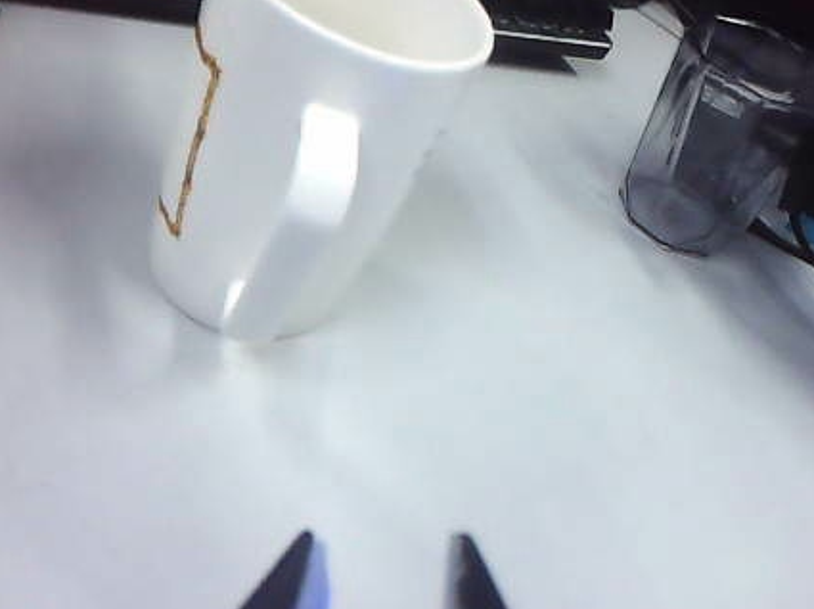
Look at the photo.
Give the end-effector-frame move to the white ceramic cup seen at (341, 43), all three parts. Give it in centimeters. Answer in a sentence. Move 2.5 cm to the left, 0.7 cm up and 14.6 cm forward.
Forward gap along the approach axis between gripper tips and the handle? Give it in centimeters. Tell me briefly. About 13.2 cm along the axis.
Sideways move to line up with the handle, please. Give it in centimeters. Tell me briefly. Looks like 2.9 cm to the left.
